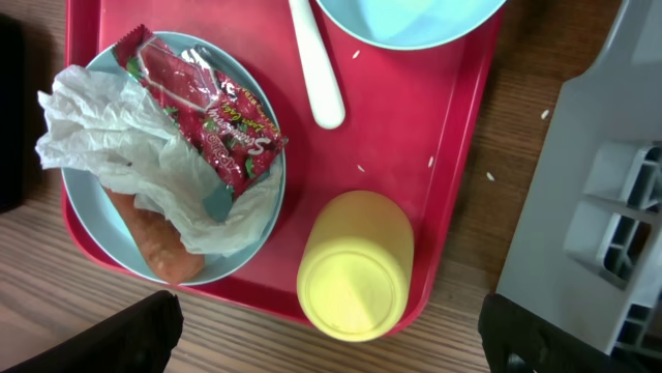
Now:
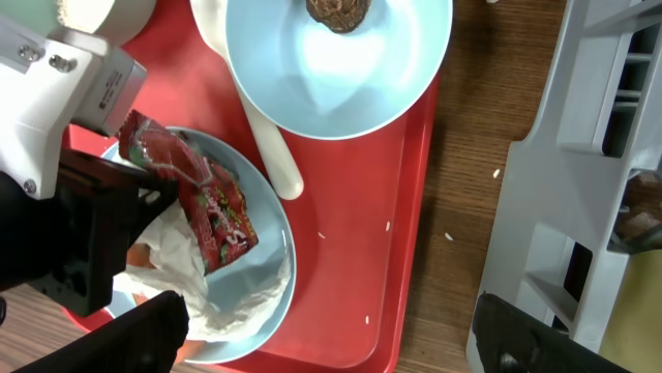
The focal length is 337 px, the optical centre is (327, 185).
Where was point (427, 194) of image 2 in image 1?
[474, 132]
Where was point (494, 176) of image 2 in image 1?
[543, 117]
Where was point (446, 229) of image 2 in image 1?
[488, 169]
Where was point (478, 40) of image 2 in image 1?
out of view
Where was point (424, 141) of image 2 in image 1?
[481, 72]
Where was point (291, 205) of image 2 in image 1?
[328, 133]
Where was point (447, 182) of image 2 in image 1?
[495, 121]
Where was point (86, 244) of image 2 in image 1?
moved
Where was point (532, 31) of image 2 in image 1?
out of view
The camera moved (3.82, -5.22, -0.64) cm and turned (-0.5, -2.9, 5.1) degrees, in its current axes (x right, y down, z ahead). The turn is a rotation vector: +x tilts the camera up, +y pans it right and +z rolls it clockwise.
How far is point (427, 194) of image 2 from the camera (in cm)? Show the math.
Match in image 1: (474, 132)
Lens distortion: small
Corrected for the turn = (474, 132) rotated by (0.5, 2.9, -5.1) degrees = (489, 114)
Disparity in y = 114 − 194 = -80 px
Pixels from centre = 114 − 185 = -71 px
Depth = (focal length × move down − pixels from centre × move ahead) ÷ disparity = (337 × (-5.22) − (-71) × (-0.64)) ÷ (-80) = (-1759.14 − 45.44) ÷ (-80) = -1804.58 ÷ (-80) = 22.6 cm
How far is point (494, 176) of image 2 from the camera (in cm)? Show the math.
Match in image 1: (543, 117)
Lens distortion: small
Corrected for the turn = (543, 117) rotated by (0.5, 2.9, -5.1) degrees = (561, 91)
Disparity in y = 91 − 176 = -85 px
Pixels from centre = 91 − 185 = -94 px
Depth = (focal length × move down − pixels from centre × move ahead) ÷ disparity = (337 × (-5.22) − (-94) × (-0.64)) ÷ (-85) = (-1759.14 − 60.16) ÷ (-85) = -1819.3 ÷ (-85) = 21.4 cm
